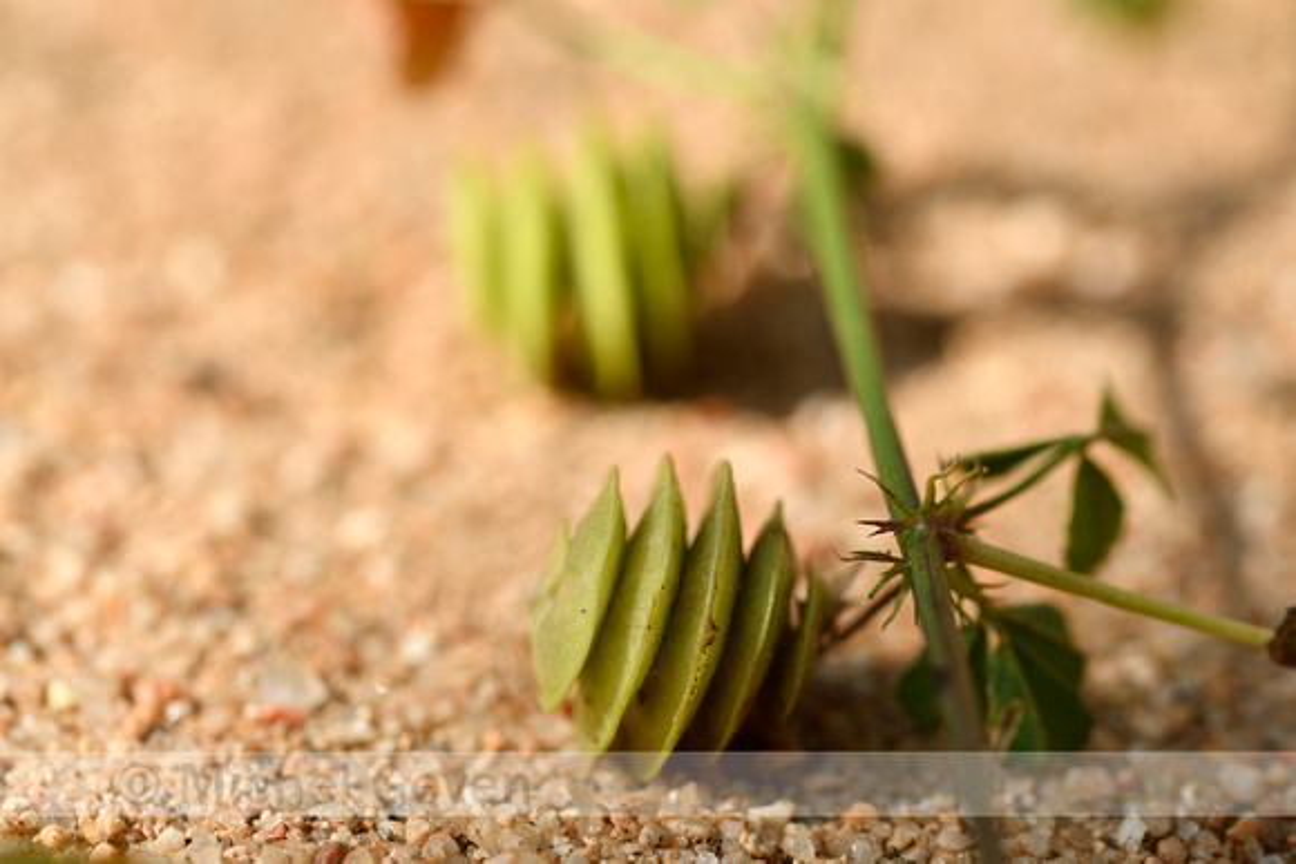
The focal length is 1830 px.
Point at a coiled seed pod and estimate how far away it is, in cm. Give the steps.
Position in the image: (671, 624)
Endpoints: (532, 655), (825, 590)
Size in pixels = √((825 - 532)² + (655 - 590)²) = 300 px
Physical size ≈ 1.1 cm
Depth = focal length × physical size / size in pixels = 1830 × 1.1 / 300 = 6.7 cm
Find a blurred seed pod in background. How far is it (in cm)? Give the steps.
Position in the image: (586, 262)
Endpoints: (452, 177), (691, 327)
Size in pixels = √((691 - 452)² + (327 - 177)²) = 282 px
Physical size ≈ 1.6 cm
Depth = focal length × physical size / size in pixels = 1830 × 1.6 / 282 = 10.4 cm
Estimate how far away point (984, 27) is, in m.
0.14
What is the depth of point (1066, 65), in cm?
13.6
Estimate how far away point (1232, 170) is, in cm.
12.2
